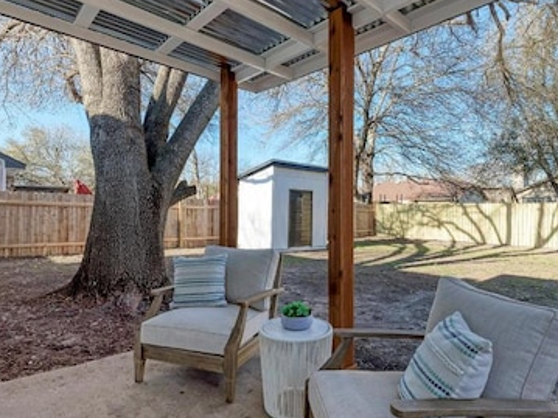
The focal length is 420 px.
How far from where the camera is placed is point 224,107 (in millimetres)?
4237

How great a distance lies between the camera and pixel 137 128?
208 inches

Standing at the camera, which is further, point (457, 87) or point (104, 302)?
point (457, 87)

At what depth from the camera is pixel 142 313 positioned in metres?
4.80

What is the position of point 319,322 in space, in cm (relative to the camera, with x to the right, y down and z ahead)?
(27, 74, 276)

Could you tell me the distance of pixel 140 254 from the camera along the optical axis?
17.0 feet

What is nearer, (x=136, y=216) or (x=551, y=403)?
(x=551, y=403)

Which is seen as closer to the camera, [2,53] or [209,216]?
[2,53]

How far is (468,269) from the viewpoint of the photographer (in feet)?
27.3

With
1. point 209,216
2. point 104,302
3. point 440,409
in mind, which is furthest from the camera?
point 209,216

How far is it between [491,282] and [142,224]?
5.66m

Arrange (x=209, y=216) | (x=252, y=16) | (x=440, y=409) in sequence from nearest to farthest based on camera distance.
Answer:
(x=440, y=409)
(x=252, y=16)
(x=209, y=216)

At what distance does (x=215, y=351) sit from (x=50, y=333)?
7.40 ft

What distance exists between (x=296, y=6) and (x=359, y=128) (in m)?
12.7

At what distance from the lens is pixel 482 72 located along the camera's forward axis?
11.1m

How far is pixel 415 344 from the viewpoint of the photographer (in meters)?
3.98

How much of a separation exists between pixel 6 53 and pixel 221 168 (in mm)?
5966

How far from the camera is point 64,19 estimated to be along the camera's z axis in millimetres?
3344

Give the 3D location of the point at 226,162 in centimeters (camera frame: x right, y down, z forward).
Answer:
(-53, -48, 431)

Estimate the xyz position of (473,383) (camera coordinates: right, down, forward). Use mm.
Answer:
(696, 619, 1472)

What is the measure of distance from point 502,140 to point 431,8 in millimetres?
12898

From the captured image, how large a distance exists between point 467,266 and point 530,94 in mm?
6391

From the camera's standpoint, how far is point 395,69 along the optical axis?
14497mm
